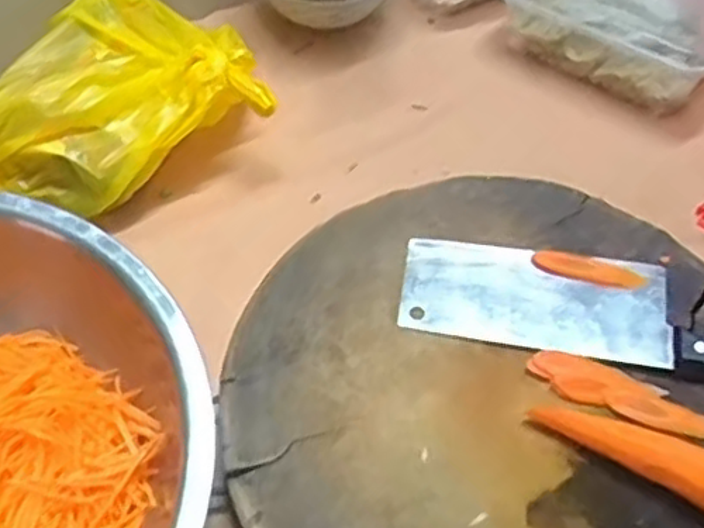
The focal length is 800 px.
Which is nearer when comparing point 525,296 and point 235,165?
point 525,296

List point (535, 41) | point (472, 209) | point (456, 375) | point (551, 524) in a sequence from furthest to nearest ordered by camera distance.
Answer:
point (535, 41)
point (472, 209)
point (456, 375)
point (551, 524)

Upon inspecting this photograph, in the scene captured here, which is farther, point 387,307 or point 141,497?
point 387,307

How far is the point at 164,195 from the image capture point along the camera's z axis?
2.220 feet

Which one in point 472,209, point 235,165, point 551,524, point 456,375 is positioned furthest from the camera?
point 235,165

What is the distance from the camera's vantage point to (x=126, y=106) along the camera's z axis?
0.651m

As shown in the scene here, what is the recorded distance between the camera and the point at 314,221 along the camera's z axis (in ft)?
2.152

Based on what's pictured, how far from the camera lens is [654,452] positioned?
0.479 metres

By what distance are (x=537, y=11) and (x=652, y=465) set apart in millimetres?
431

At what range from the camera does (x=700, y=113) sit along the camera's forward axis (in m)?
0.724

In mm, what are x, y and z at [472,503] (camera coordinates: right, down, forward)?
(72, 142, 489)

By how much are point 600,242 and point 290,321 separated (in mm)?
237

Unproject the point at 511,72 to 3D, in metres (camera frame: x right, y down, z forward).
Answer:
(0.158, -0.189, 0.784)

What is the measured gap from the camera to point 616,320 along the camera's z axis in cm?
56.7

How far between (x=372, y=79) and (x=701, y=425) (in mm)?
456

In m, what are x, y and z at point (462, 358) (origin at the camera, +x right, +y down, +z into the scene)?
(0.074, 0.062, 0.543)

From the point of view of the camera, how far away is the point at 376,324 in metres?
0.564

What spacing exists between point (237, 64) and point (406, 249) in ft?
0.687

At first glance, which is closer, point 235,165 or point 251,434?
point 251,434

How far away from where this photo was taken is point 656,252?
23.34 inches

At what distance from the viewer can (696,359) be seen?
1.737 feet

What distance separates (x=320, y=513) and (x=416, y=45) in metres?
0.498

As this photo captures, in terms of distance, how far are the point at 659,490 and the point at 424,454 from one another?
0.139 meters
